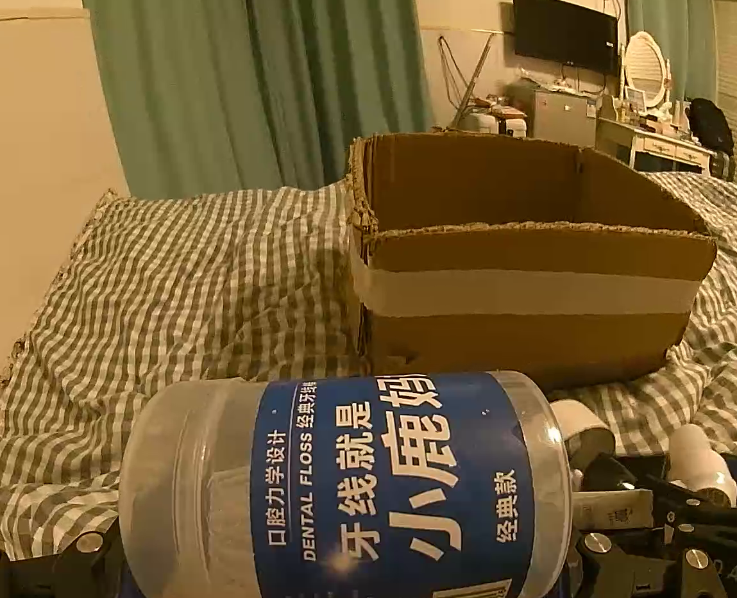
Prompt: Can you tell me which is farther away, the spot at pixel (437, 505) or the spot at pixel (258, 184)?
Response: The spot at pixel (258, 184)

Prompt: What depth would a depth sensor at the camera report for the spot at pixel (310, 53)?
Response: 1.99 meters

Prompt: the depth at the spot at pixel (548, 108)?
Response: 1.76 meters

Prompt: How far off is the spot at pixel (107, 485) from whoever took this picture?
Response: 0.23 meters

Prompt: Would you say the spot at pixel (436, 583) sits under 0.03 meters away from the camera? Return a boolean.
Response: False

Prompt: From where this photo was taken, how far away is the spot at pixel (255, 164)?
Response: 1.84 meters

Prompt: What's the spatial distance between the spot at pixel (255, 164) and the spot at pixel (310, 53)?
Response: 0.82 meters

Prompt: How far is the spot at pixel (258, 184) away from the spot at pixel (436, 583)?
Response: 1.99 meters

